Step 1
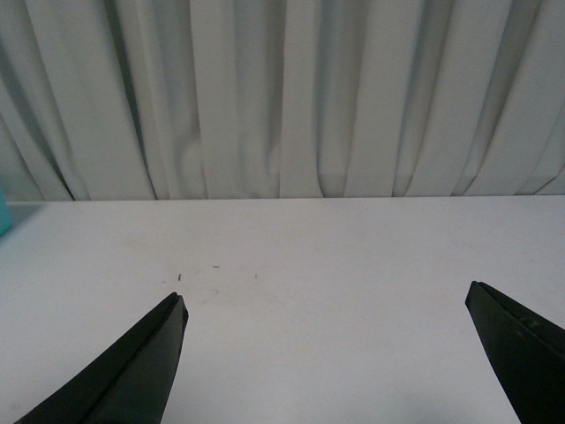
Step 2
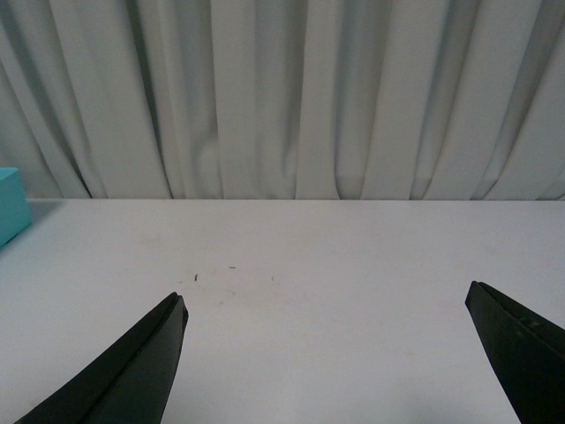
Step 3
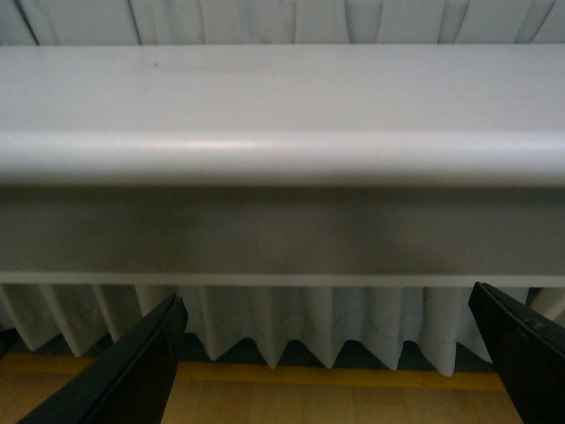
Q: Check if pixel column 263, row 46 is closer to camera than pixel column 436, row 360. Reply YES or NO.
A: YES
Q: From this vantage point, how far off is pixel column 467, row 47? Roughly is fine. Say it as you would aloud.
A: forty-eight centimetres
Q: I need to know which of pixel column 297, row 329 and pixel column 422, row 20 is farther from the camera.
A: pixel column 297, row 329
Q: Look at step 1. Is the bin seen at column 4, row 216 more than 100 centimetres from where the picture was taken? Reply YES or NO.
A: NO
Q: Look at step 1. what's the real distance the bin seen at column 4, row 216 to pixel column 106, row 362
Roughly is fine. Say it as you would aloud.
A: sixty-eight centimetres
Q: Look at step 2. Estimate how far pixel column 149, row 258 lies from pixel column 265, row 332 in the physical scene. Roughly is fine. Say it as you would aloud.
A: twenty-four centimetres
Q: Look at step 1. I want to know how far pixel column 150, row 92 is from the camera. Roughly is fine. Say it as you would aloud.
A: fifty-four centimetres
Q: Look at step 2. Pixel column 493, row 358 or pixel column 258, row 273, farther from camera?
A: pixel column 258, row 273
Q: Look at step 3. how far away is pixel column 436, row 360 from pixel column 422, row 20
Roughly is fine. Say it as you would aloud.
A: seventy centimetres
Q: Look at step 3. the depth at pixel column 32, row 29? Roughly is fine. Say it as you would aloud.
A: fifty-two centimetres
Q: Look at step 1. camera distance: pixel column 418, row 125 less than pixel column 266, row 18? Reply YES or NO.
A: NO
